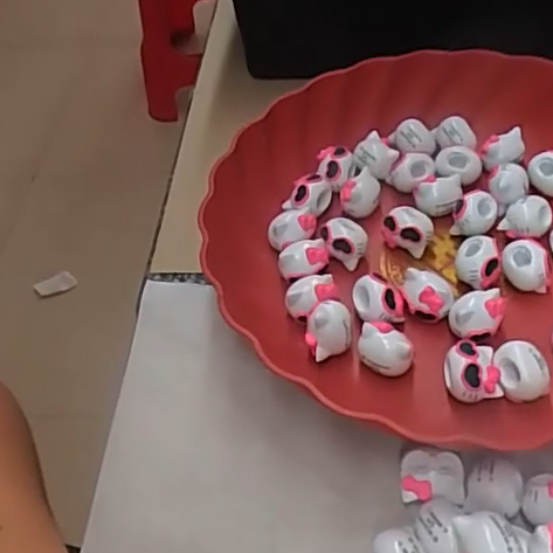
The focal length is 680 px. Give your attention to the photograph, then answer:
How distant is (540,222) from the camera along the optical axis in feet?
1.140

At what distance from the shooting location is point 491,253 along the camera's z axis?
1.089 feet

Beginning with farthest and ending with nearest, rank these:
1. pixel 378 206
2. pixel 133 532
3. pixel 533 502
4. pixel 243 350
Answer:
pixel 378 206
pixel 243 350
pixel 133 532
pixel 533 502

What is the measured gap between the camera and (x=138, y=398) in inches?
13.05

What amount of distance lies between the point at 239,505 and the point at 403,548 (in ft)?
0.251

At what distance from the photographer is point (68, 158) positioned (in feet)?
6.665

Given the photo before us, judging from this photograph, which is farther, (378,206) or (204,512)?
(378,206)

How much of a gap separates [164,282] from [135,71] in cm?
164.6

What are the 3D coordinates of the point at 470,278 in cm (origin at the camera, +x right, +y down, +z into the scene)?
(9.6, 0.1, 33.6)

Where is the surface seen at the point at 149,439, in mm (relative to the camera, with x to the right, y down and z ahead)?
(-59, 76, 320)

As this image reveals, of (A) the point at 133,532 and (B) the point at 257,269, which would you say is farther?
(B) the point at 257,269

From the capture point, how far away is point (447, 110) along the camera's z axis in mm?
400

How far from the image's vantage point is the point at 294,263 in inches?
13.84

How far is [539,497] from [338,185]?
19.9cm

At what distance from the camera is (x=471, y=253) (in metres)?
0.338

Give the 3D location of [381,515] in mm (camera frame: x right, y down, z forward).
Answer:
(44, 99, 286)

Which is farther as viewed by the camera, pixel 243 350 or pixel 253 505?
pixel 243 350

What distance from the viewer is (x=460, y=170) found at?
376 mm

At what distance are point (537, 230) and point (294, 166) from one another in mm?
137

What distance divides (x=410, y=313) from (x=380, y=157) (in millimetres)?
104

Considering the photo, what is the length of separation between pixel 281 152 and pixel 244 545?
0.210 metres

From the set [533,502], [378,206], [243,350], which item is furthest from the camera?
[378,206]

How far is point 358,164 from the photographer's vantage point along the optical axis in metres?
0.391
